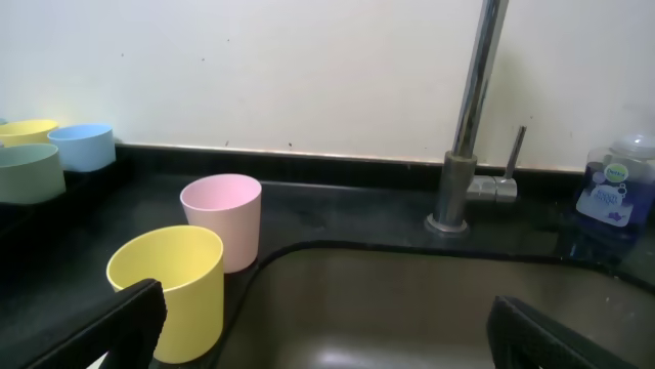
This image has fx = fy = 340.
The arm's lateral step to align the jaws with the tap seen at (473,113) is 16 centimetres to the right.
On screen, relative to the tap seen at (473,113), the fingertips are lower.
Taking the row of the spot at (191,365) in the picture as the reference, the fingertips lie above it.
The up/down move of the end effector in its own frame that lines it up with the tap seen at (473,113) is 3 centimetres down.
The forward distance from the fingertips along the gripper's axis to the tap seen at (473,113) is 30 centimetres.
